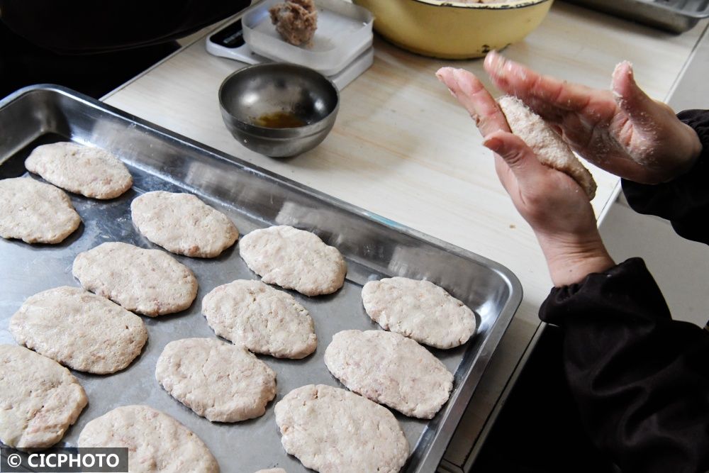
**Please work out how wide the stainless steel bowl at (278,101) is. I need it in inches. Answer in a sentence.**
The width across the stainless steel bowl at (278,101) works out to 4.5 in.

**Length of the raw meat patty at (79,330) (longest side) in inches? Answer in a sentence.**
Lengthwise, the raw meat patty at (79,330) comes in at around 4.1 in.

